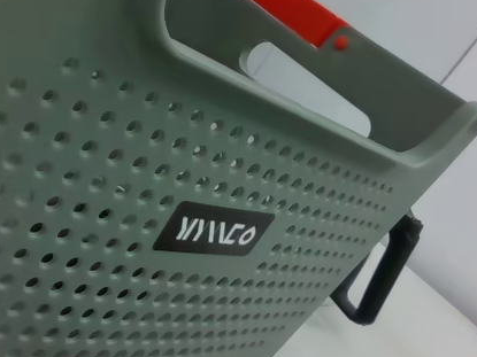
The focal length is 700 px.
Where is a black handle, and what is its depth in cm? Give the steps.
Position in the image: (405, 233)
Endpoints: (345, 315), (418, 236)
Size in the image = √((418 - 345)² + (315 - 236)²) = 108 px
Real size ≈ 8.0 cm
Depth = focal length × real size / size in the image = 700 × 8.0 / 108 = 51.9 cm
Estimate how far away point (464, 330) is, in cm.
78.8
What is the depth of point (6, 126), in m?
0.174
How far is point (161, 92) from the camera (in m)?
0.190
